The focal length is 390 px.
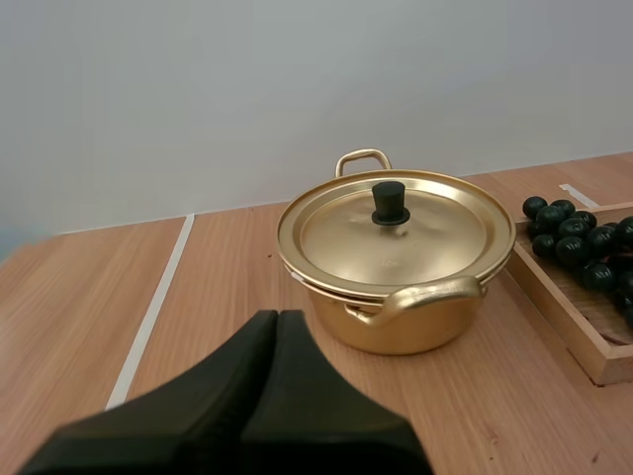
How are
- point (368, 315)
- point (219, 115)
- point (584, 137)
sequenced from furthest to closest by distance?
point (584, 137) > point (219, 115) > point (368, 315)

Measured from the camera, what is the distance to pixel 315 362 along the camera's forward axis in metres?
0.086

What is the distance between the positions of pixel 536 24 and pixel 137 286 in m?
0.496

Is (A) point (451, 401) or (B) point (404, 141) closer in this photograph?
(A) point (451, 401)

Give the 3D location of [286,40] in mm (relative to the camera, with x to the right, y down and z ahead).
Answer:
(-38, -203, 395)

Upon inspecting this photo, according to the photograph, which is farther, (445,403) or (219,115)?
(219,115)

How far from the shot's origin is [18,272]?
1.416 feet

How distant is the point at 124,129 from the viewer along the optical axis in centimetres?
43.2

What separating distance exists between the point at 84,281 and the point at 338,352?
11.39 inches

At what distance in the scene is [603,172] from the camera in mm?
459

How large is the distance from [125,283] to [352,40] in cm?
34.4

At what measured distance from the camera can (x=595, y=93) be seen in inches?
17.76

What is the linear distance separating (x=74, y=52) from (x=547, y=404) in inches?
19.96

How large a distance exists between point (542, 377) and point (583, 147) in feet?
1.218

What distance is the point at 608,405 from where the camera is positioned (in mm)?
224

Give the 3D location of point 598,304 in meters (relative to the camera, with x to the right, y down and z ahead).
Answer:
(0.201, 0.050, 0.278)

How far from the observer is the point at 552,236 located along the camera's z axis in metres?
0.309

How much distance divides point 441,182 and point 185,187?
31.1cm

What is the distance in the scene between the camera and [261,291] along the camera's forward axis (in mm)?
352

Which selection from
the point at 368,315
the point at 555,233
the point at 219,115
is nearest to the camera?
the point at 368,315

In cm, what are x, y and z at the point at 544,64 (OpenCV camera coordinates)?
(24.9, -19.4, 42.9)

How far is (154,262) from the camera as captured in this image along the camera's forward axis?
1.361 ft

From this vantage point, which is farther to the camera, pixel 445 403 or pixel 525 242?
pixel 525 242
